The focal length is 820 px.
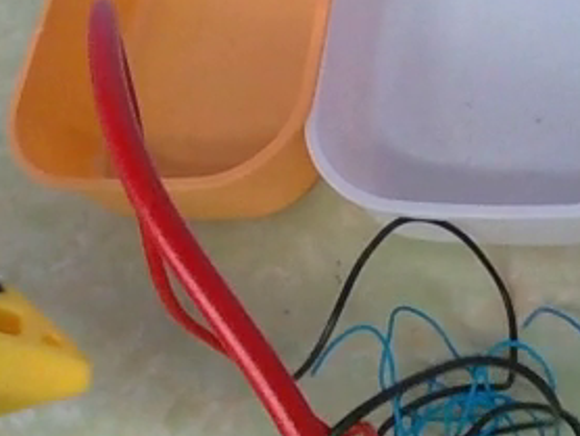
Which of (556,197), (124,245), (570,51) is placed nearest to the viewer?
(556,197)

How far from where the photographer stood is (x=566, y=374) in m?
0.346

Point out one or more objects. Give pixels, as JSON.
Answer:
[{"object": "red cable", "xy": [199, 276]}]

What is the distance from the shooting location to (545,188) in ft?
1.244

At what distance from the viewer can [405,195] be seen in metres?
0.400

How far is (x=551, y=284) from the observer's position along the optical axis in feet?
1.194

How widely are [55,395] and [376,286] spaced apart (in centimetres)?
17.8

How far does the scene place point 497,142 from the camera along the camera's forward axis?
0.398 m

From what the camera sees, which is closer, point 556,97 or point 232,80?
point 556,97

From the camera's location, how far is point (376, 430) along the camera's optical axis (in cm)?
35.9

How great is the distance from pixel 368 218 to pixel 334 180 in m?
0.066

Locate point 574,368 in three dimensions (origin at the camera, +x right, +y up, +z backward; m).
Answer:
(0.124, -0.066, -0.346)

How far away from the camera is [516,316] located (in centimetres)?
36.3

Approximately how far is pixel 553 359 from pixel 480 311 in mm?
39

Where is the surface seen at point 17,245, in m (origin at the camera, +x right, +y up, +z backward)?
(-0.152, -0.015, -0.469)

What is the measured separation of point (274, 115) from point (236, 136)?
0.076 ft

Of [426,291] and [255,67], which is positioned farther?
[255,67]

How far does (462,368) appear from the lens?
1.170 ft
